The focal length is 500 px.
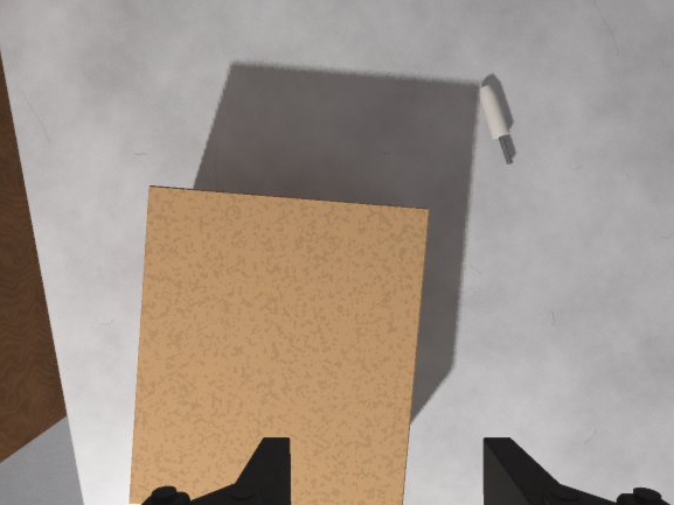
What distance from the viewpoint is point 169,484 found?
9.71 inches

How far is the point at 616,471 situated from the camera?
327 mm

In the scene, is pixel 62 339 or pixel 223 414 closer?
pixel 223 414

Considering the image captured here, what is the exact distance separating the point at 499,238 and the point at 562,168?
0.194 ft

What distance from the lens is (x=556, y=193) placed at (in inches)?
12.53

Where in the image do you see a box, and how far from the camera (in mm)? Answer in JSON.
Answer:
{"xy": [278, 345], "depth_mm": 245}

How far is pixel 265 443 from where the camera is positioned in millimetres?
124

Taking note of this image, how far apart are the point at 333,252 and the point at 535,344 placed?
163mm

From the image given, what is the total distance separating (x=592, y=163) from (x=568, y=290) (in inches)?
3.23

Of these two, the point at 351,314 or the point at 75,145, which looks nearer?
the point at 351,314

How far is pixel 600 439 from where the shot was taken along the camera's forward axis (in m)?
0.33

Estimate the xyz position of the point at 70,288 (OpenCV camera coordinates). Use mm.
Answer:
(-170, 23, 315)

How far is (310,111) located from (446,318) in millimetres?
158

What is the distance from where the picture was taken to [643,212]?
320 millimetres

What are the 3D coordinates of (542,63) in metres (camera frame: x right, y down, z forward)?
(0.129, -0.119, 0.315)

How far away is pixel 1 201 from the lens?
0.84 m

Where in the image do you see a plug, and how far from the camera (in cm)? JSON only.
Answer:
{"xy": [495, 119], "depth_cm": 30.5}

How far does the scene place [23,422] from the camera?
0.81 m
